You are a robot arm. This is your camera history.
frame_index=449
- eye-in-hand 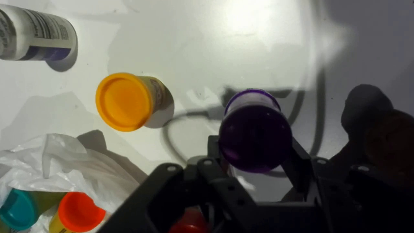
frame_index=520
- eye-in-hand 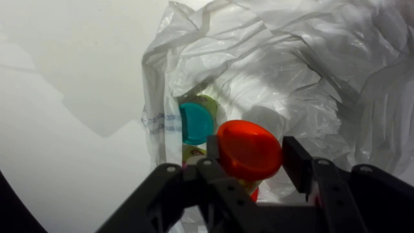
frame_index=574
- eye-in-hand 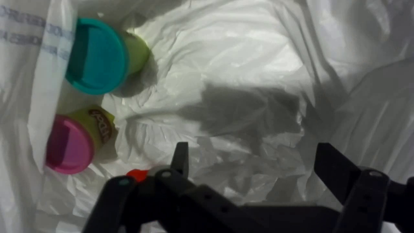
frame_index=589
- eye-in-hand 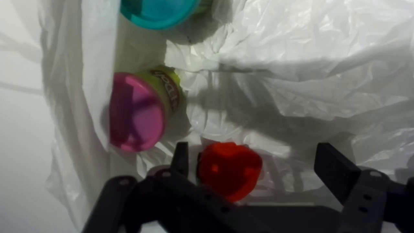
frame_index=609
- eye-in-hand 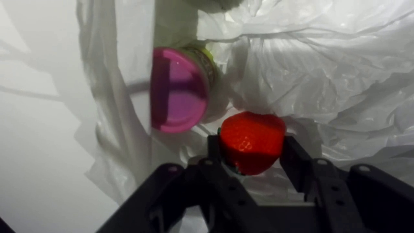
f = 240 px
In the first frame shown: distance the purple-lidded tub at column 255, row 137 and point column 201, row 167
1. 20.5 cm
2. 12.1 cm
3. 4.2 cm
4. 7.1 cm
3

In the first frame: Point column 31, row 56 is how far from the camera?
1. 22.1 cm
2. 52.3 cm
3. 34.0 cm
1

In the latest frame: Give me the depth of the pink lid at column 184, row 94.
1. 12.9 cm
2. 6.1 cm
1

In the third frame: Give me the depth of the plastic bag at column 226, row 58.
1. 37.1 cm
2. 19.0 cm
2

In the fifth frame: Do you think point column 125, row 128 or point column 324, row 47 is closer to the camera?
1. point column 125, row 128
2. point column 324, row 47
1

